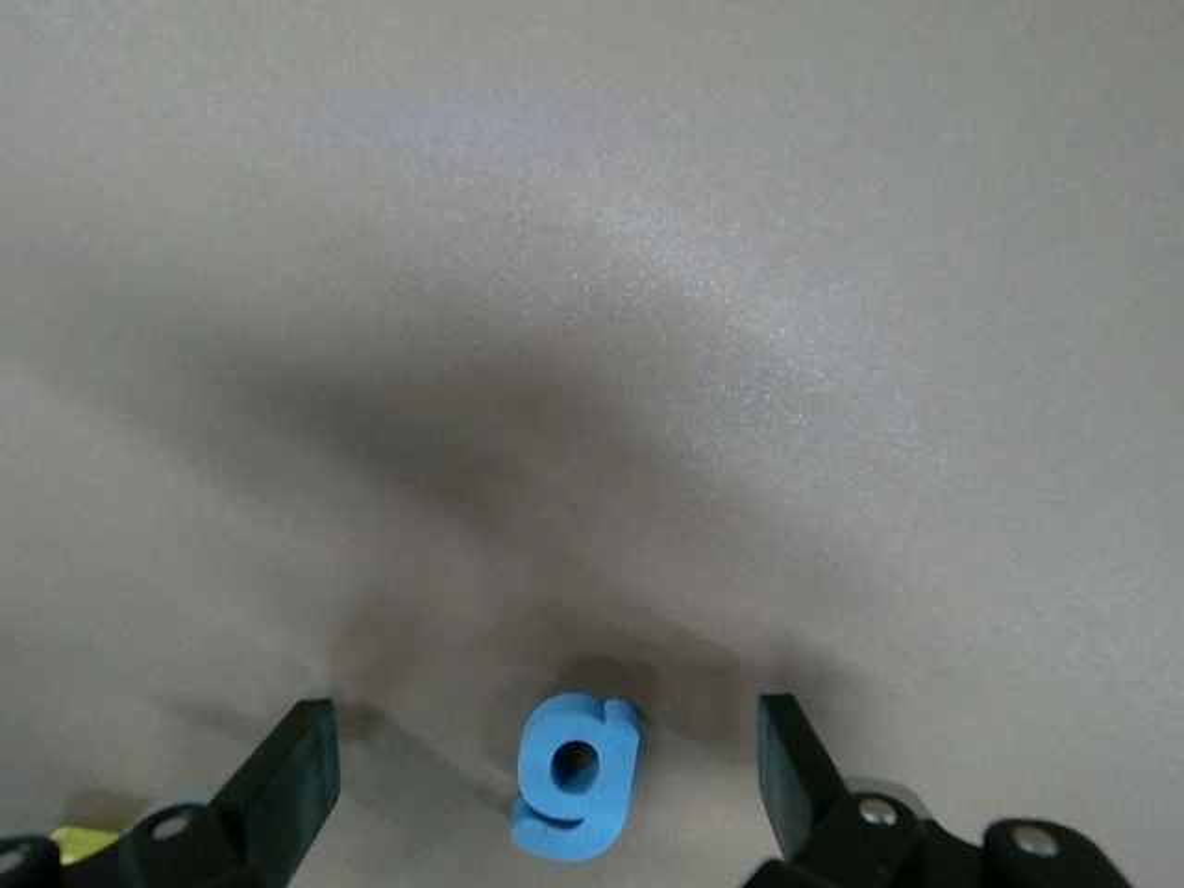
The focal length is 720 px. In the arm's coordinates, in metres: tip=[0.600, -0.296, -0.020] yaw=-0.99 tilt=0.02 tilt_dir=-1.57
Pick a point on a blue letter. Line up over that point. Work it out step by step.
Blue letter: pixel (578, 757)
Going straight down, the gripper lands at: (548, 707)
Offset right in the picture ~ 0.007 m
Offset up in the picture ~ -0.004 m
Picture right, in the arm's axes = (cos(yaw), sin(yaw)) = (cos(-0.99), sin(-0.99)) = (0.549, -0.836)
Picture up, in the arm's axes = (-sin(yaw), cos(yaw)) = (0.836, 0.549)
Move = offset right * picture right + offset up * picture up = 0.007 * (0.549, -0.836) + (-0.004) * (0.836, 0.549) = (0.000, -0.008) m
Target = tip + move = (0.600, -0.296) + (0.000, -0.008) = (0.600, -0.304) m
Distance to move = sqrt(0.000**2 + (-0.008)**2) = 0.008 m
Already lined up (within 0.02 m)? 0.008 < 0.02, so yes
